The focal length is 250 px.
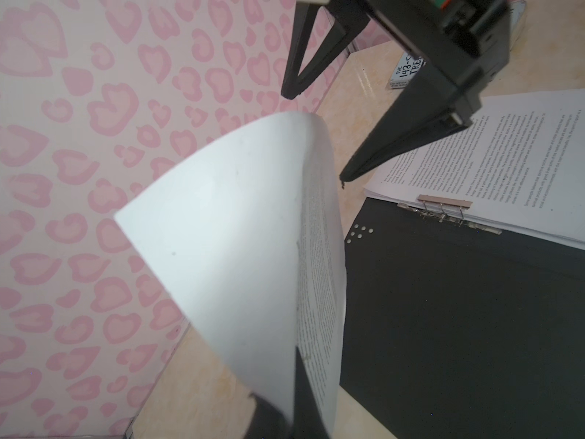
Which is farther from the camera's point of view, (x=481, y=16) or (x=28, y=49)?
(x=28, y=49)

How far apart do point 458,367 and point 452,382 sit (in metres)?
0.018

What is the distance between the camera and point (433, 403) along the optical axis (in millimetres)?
284

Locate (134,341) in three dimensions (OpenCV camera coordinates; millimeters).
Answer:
(-364, 262, 554)

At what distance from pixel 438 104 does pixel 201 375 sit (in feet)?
1.914

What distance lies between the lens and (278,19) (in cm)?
63.6

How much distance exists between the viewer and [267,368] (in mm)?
73

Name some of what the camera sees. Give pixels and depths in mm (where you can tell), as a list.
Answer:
- metal clip [444, 212]: 375 mm
- paper sheet [239, 235]

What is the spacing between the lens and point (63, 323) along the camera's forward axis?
462 millimetres

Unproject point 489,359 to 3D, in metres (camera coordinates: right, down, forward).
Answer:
(0.214, 0.142, 0.275)

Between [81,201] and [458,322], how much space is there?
63.3 cm

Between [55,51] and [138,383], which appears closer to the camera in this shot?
[55,51]

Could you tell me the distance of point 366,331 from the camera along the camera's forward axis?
1.179ft

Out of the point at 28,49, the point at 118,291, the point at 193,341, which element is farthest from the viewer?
the point at 193,341

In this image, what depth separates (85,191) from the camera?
1.478 ft

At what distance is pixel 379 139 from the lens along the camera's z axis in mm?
137

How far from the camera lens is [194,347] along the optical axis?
555mm

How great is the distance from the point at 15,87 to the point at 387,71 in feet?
2.420
